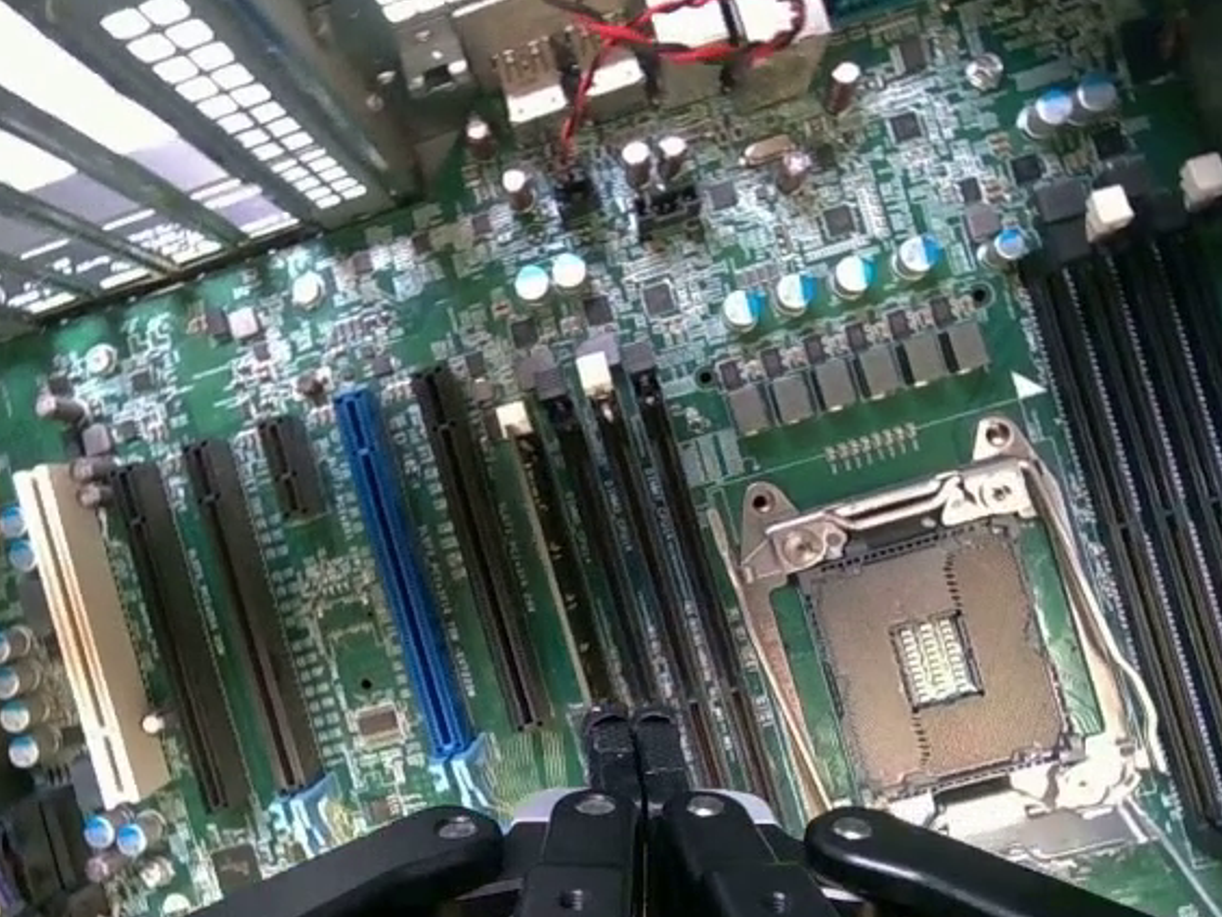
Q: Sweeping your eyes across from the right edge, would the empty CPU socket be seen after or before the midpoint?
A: before
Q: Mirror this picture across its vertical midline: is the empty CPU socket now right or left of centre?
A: left
